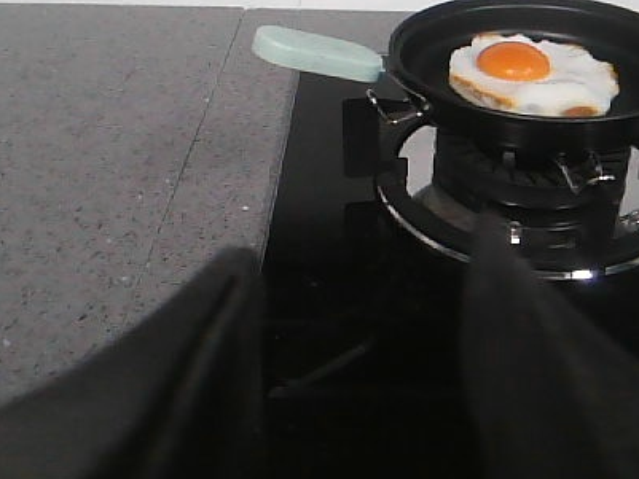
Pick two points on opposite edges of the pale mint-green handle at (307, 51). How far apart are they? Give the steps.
Physical span ~ 6.3 cm
Endpoints: (254, 40), (382, 68)
Apparent span = sqrt((382 - 254)**2 + (68 - 40)**2) = 131 px
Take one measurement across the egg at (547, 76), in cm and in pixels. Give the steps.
Physical span ~ 9.4 cm
Endpoints: (449, 63), (619, 87)
Apparent span = sqrt((619 - 449)**2 + (87 - 63)**2) = 172 px
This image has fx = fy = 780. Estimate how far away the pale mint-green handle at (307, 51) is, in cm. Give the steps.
Depth = focal length * physical span / apparent span = 780 * 6.3 / 131 = 37.5 cm
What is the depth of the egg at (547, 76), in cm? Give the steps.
Depth = focal length * physical span / apparent span = 780 * 9.4 / 172 = 42.6 cm
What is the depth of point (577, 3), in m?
0.49
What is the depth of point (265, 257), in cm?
40.8
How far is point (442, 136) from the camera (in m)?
0.44
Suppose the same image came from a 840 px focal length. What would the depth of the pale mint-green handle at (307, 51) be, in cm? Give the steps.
Depth = focal length * physical span / apparent span = 840 * 6.3 / 131 = 40.4 cm
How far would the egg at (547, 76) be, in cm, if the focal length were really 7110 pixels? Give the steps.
Depth = focal length * physical span / apparent span = 7110 * 9.4 / 172 = 388.6 cm
